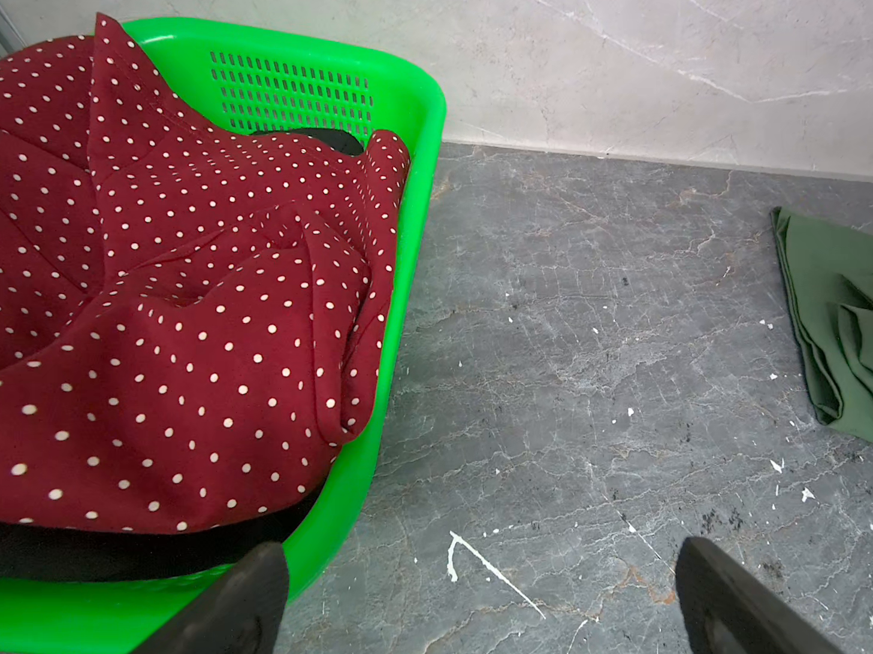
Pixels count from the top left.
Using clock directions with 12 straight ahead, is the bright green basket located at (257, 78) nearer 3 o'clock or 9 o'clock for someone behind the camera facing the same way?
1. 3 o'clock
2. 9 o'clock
2. 9 o'clock
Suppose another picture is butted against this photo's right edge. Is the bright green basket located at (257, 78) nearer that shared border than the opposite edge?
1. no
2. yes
1. no
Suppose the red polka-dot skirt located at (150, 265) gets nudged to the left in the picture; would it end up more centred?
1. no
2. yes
1. no
